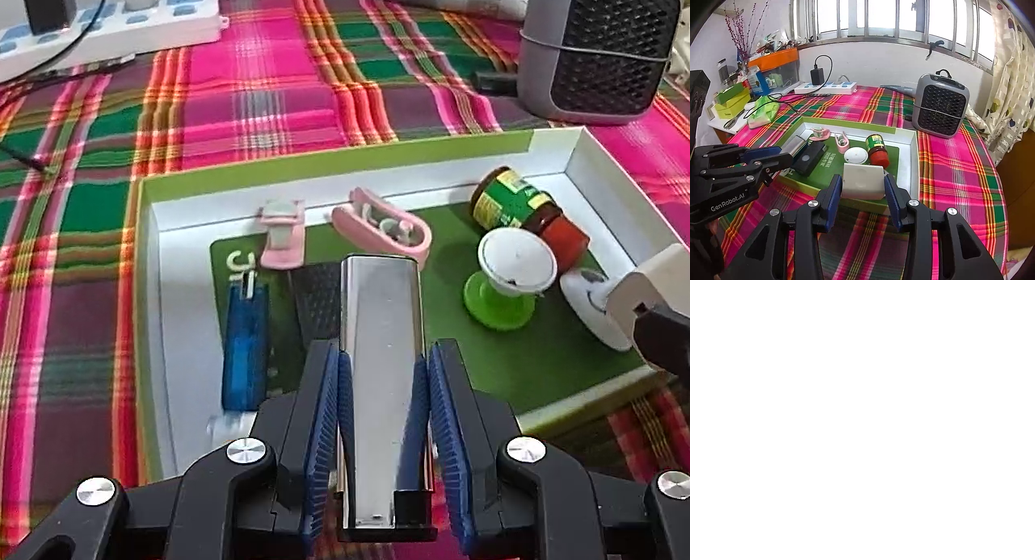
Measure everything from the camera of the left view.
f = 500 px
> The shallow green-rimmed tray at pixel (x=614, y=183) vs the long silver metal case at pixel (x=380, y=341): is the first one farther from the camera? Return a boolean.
True
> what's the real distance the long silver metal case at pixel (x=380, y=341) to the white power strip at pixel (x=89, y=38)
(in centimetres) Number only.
36.1
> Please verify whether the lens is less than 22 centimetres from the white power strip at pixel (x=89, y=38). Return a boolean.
False
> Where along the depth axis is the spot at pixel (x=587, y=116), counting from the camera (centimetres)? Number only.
30.2
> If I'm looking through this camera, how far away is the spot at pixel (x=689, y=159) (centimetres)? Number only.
30.5
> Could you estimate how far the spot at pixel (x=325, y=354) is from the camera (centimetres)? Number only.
11.3
